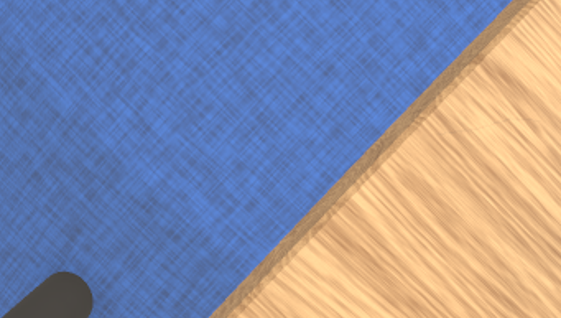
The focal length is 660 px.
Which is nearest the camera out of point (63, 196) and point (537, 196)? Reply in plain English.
That's point (537, 196).

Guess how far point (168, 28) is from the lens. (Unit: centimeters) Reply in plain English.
Close to 96.8 centimeters.

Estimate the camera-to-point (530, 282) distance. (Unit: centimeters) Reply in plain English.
About 20.1 centimeters from the camera.

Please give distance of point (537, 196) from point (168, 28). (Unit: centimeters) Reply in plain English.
83.5 centimeters

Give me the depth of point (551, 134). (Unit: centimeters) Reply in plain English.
19.6 centimeters or so.

